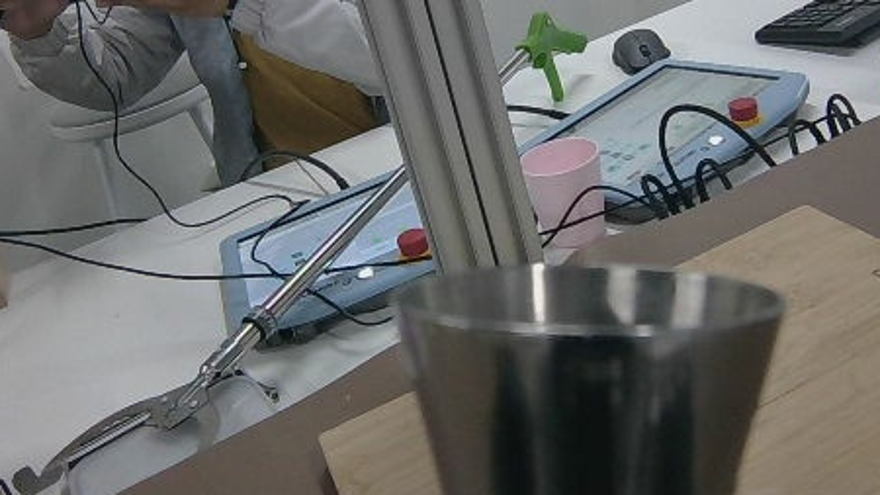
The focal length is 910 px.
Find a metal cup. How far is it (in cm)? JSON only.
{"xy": [581, 429], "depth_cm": 16.7}
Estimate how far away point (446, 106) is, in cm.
50.7
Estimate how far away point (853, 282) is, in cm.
49.1
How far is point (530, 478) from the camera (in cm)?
17.2
